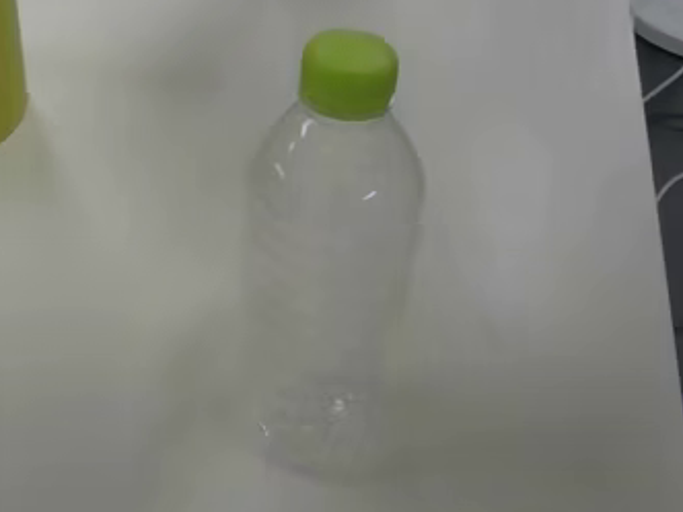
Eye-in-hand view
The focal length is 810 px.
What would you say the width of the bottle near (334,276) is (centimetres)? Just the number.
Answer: 6.2
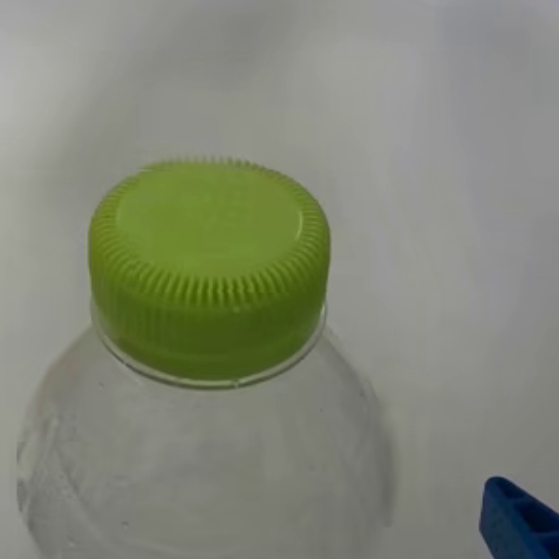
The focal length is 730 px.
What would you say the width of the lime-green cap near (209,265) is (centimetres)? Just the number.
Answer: 2.9
